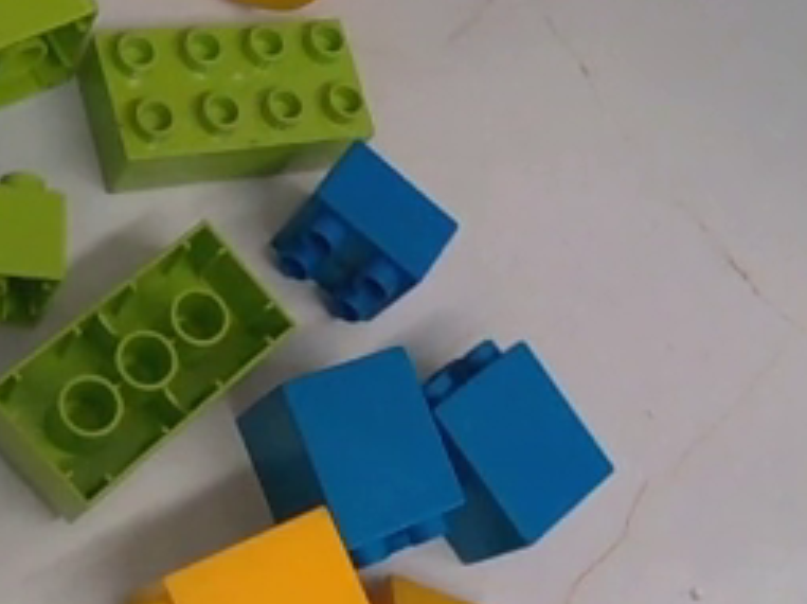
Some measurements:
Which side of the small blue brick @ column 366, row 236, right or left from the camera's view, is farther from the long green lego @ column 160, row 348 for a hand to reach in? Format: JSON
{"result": "right"}
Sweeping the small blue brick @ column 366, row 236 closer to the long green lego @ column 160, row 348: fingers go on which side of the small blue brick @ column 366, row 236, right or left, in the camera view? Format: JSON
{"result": "right"}
